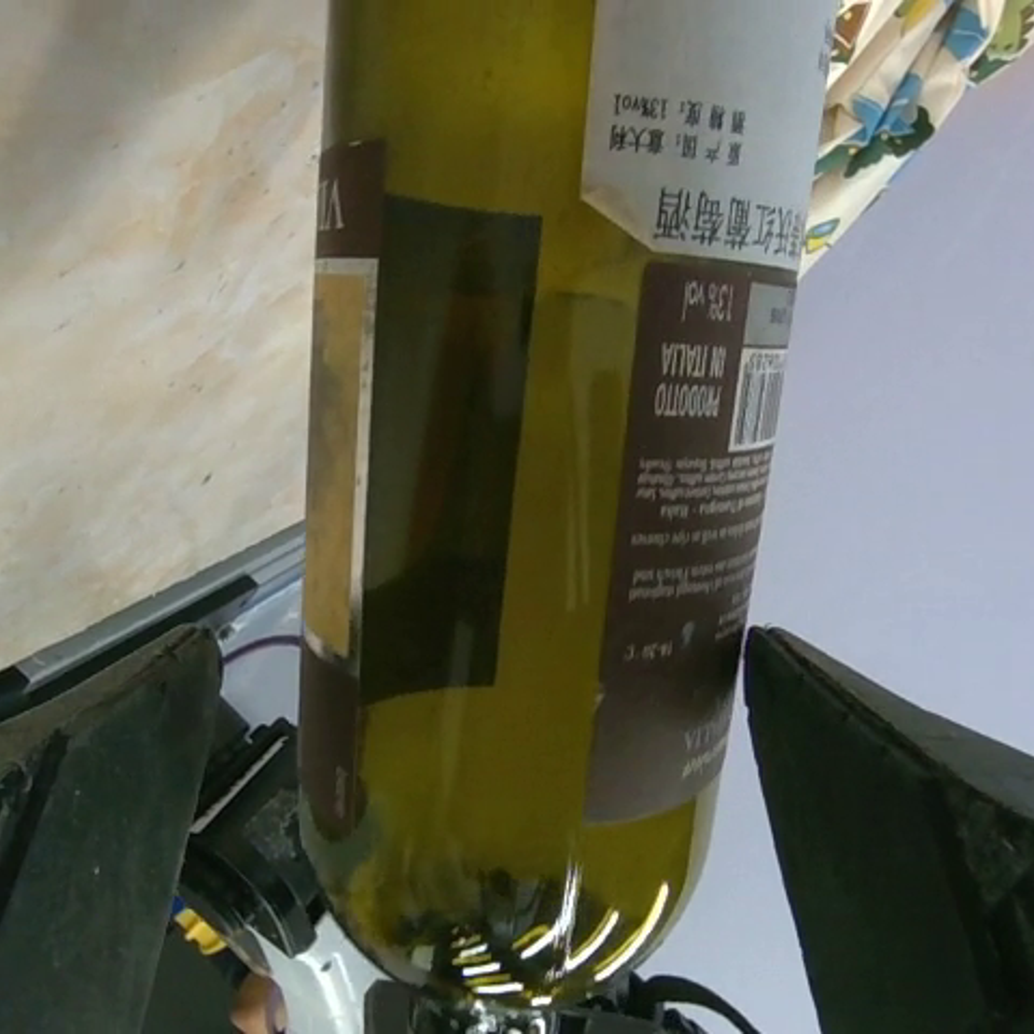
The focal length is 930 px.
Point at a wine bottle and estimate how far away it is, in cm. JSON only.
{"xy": [571, 138], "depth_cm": 10.3}
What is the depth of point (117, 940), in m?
0.107
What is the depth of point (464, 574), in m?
0.117
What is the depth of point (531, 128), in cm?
10.3
